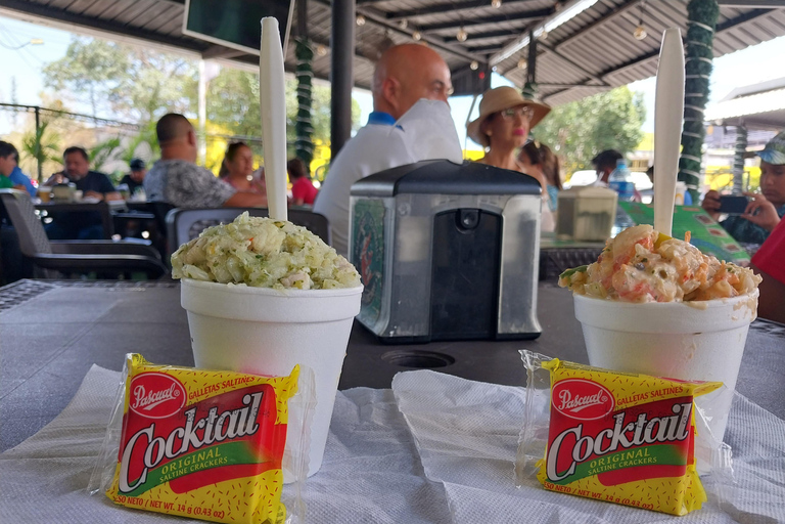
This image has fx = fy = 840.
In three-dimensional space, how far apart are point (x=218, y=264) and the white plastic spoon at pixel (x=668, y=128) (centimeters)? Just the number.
24.5

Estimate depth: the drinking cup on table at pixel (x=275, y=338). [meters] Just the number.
0.406

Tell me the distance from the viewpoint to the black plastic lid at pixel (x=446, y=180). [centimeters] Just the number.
64.1

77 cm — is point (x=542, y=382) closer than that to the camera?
yes

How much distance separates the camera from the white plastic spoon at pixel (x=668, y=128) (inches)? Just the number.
17.6

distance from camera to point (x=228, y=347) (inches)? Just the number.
16.2

